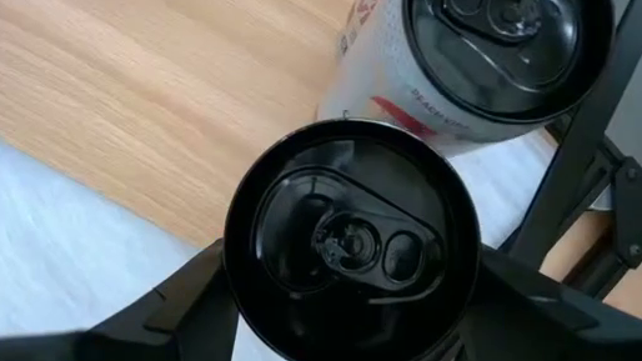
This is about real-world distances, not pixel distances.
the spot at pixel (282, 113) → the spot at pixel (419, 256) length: 171mm
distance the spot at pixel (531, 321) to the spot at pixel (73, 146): 235mm
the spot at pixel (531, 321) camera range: 74mm
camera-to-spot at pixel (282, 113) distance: 243mm
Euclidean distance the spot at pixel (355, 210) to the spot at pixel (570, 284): 285mm
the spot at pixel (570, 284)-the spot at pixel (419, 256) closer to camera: the spot at pixel (419, 256)
